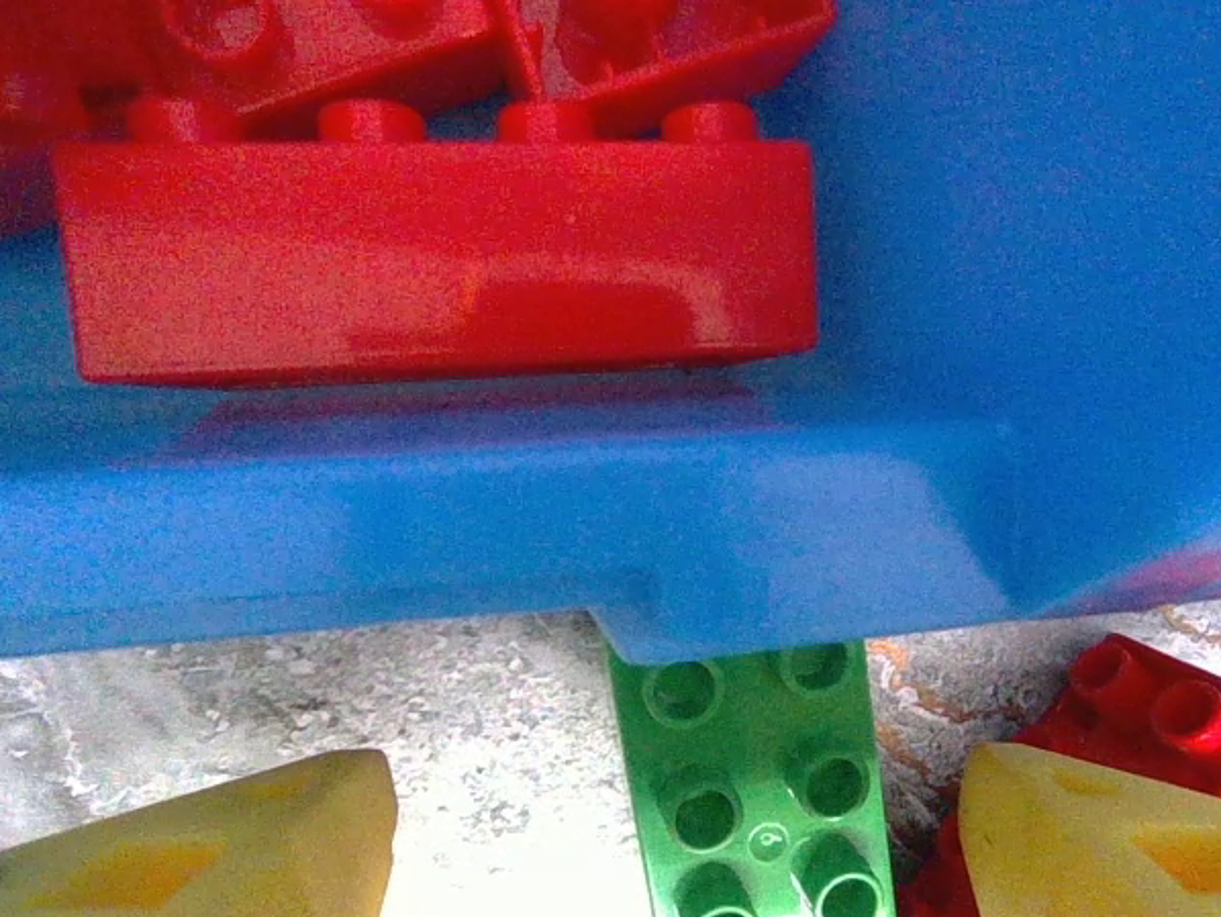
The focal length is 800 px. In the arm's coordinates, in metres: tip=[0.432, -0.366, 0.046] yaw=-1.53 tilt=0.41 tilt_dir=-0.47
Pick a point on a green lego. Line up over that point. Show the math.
Green lego: at (756, 817)
Where the gripper would land: (670, 783)
Offset right in the image ≈ 0.012 m
Offset up in the image ≈ -0.005 m
Image right, in the arm's axes = (cos(yaw), sin(yaw)) = (cos(-1.53), sin(-1.53)) = (0.041, -0.999)
Image up, in the arm's axes = (-sin(yaw), cos(yaw)) = (0.999, 0.041)
Move = offset right × image right + offset up × image up = 0.012 × (0.041, -0.999) + (-0.005) × (0.999, 0.041) = (-0.005, -0.012) m
New position = tip + move = (0.432, -0.366) + (-0.005, -0.012) = (0.427, -0.378) m
Distance to move = √((-0.005)² + (-0.012)²) = 0.013 m
Lined up before the move (within 0.02 m)? 0.013 < 0.02, so yes
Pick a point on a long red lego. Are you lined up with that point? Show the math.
Long red lego: at (429, 256)
Where the gripper would land: (670, 783)
Offset right in the image ≈ -0.024 m
Offset up in the image ≈ 0.057 m
Image right, in the arm's axes = (cos(yaw), sin(yaw)) = (cos(-1.53), sin(-1.53)) = (0.041, -0.999)
Image up, in the arm's axes = (-sin(yaw), cos(yaw)) = (0.999, 0.041)
Move = offset right × image right + offset up × image up = -0.024 × (0.041, -0.999) + 0.057 × (0.999, 0.041) = (0.056, 0.026) m
New position = tip + move = (0.432, -0.366) + (0.056, 0.026) = (0.488, -0.340) m
Distance to move = √(0.056² + 0.026²) = 0.062 m
Lined up (within 0.02 m)? 0.062 ≥ 0.02, so no
